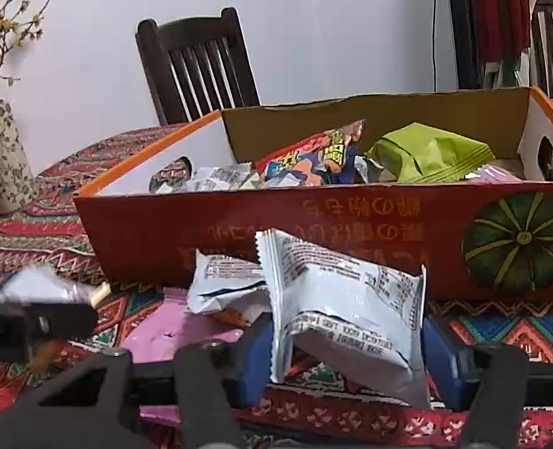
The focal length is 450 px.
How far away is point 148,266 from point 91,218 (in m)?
0.053

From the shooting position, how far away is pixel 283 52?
1596mm

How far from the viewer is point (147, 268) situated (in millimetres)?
299

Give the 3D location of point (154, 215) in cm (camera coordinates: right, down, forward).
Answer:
(-7.5, -0.5, 26.7)

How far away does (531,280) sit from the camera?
0.198 m

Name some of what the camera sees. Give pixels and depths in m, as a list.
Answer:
- white packet (351, 313): 0.130 m

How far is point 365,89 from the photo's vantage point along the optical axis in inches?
76.45

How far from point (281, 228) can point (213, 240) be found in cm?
4.6

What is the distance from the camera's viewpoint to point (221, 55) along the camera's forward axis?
120.5cm

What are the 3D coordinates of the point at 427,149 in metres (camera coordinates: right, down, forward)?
(0.085, -0.043, 0.243)

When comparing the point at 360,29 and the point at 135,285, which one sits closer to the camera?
the point at 135,285

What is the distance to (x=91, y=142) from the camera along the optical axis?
85.8 cm

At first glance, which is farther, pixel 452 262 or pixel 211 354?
pixel 452 262

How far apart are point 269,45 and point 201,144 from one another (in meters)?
1.193

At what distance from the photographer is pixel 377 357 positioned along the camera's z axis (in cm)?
12.0

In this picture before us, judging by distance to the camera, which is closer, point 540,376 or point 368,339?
point 540,376

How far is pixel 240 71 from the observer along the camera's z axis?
126.7 centimetres

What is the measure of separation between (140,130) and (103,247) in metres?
0.644
